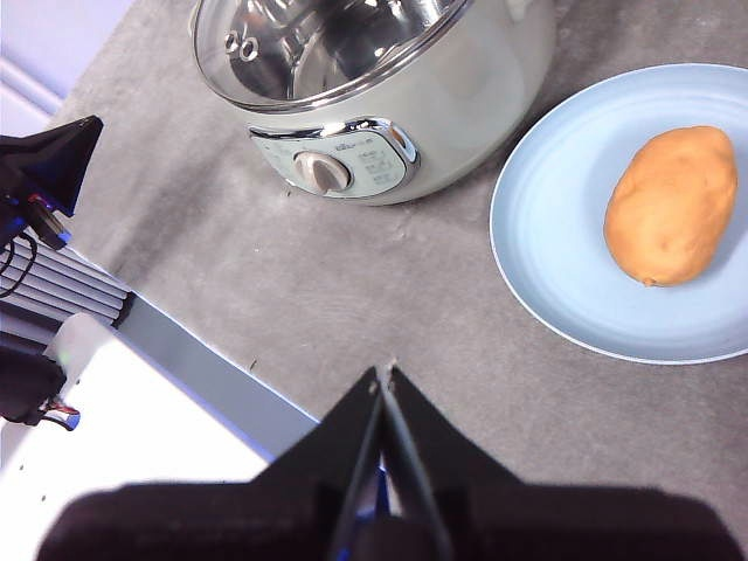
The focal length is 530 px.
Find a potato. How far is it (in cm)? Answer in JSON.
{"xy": [671, 203], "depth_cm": 27.9}
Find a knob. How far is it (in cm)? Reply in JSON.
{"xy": [323, 172], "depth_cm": 35.4}
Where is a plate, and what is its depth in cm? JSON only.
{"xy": [559, 175], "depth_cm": 37.1}
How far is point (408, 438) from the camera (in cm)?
9.3
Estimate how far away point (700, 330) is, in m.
0.300
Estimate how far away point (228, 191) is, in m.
0.522
